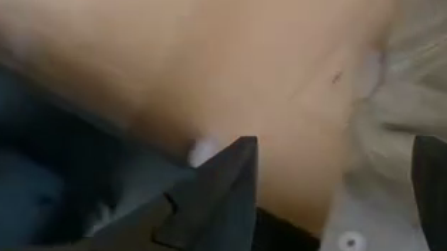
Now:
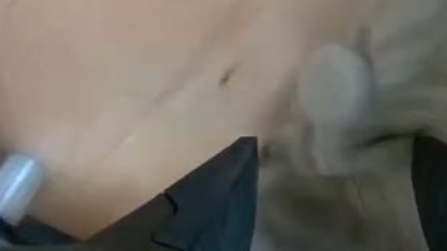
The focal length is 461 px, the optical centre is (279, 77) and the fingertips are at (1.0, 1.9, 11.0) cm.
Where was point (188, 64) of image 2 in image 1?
[310, 72]
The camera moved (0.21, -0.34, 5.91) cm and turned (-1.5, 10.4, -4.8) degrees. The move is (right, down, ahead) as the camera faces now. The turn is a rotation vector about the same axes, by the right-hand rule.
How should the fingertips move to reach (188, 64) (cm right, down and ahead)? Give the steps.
Match in image 1: (310, 72)
Lens distortion: small
Corrected for the turn = (310, 72) rotated by (1.5, -10.4, 4.8) degrees = (227, 59)
Shift in x = 227 - 188 = 39 px
Pixels from centre = 227 - 279 = -52 px
Depth = (focal length * move right - pixels from centre * move ahead) / shift = (461 * 0.21 - (-52) * 5.91) / 39 = (96.81 - (-307.32)) / 39 = 404.13 / 39 = 10.4 cm
Right of the camera = (x - centre x) * depth / focal length = (188 - 279) * 10.4 / 461 = -2.1 cm
Down from the camera = (y - centre y) * depth / focal length = (64 - 77) * 10.4 / 461 = -0.3 cm
Offset = (right, down, depth) - fingertips = (-2.1, -0.3, 10.4) - (1.0, 1.9, 11.0) = (-3.1, -2.2, -0.6) cm
Would closing now pinch that exact spot? no
